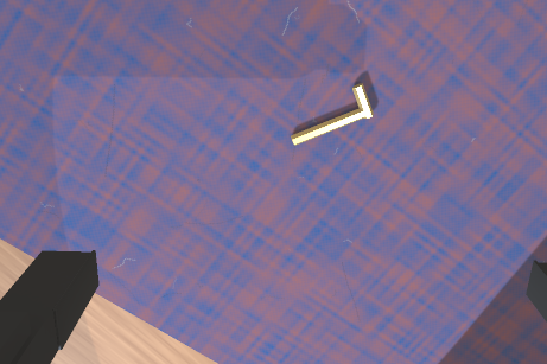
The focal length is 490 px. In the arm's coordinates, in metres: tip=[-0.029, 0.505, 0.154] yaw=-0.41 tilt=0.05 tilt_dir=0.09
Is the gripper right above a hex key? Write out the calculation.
Hex key: pixel (339, 120)
Going straight down, the gripper lands at: (287, 126)
Gap right in the picture ≈ 0.024 m
Gap up in the picture ≈ 0.005 m
Picture right, in the arm's axes = (cos(yaw), sin(yaw)) = (cos(-0.41), sin(-0.41)) = (0.917, -0.399)
Picture up, in the arm's axes = (-sin(yaw), cos(yaw)) = (0.399, 0.917)
Move = gap right · picture right + gap up · picture up = 0.024 · (0.917, -0.399) + 0.005 · (0.399, 0.917) = (0.024, -0.005) m
New position = tip + move = (-0.029, 0.505) + (0.024, -0.005) = (-0.005, 0.500) m
Distance to move = √(0.024² + (-0.005)²) = 0.025 m
Lined up (within 0.02 m)? 0.025 ≥ 0.02, so no
